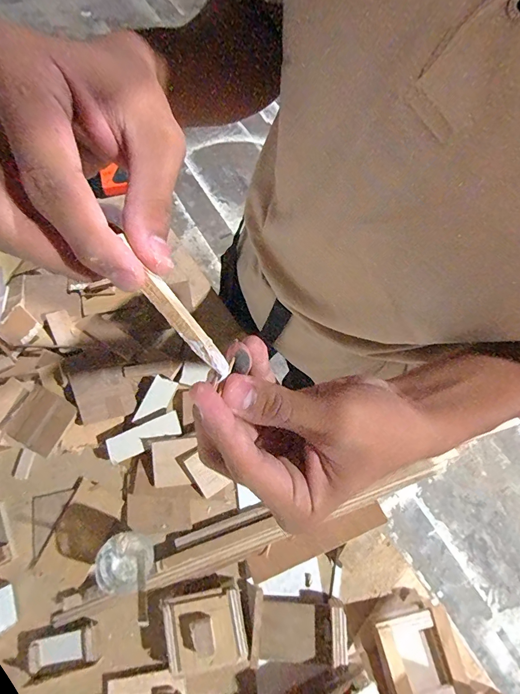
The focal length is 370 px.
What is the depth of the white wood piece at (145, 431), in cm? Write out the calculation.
Endpoints: (107, 454), (179, 420)
Real size ≈ 11.9 cm
Size in pixels = √((179 - 107)² + (454 - 420)²) = 80 px
Distance from the camera = focal length · real size / size in pixels = 370 · 11.9 / 80 = 55.0 cm
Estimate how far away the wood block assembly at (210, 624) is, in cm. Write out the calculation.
Endpoints: (199, 591), (212, 671)
Real size ≈ 10.2 cm
Size in pixels = √((212 - 199)² + (671 - 591)²) = 81 px
Distance from the camera = focal length · real size / size in pixels = 370 · 10.2 / 81 = 46.6 cm
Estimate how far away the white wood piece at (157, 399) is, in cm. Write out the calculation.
Endpoints: (160, 375), (134, 422)
Real size ≈ 8.6 cm
Size in pixels = √((160 - 134)² + (422 - 375)²) = 54 px
Distance from the camera = focal length · real size / size in pixels = 370 · 8.6 / 54 = 58.9 cm
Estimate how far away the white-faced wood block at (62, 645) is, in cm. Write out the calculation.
Endpoints: (27, 660), (95, 641)
Real size ≈ 9.0 cm
Size in pixels = √((95 - 27)² + (660 - 641)²) = 71 px
Distance from the camera = focal length · real size / size in pixels = 370 · 9.0 / 71 = 46.9 cm
